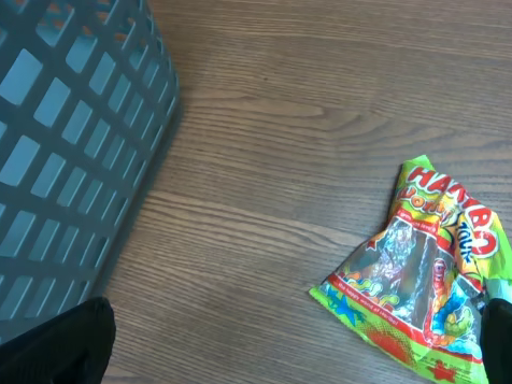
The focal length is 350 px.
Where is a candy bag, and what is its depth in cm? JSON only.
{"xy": [402, 292], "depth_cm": 26.7}
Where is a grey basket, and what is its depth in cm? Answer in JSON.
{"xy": [62, 85], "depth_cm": 19.7}
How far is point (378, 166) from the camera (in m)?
0.337
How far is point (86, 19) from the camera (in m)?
0.201
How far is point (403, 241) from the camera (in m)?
0.277
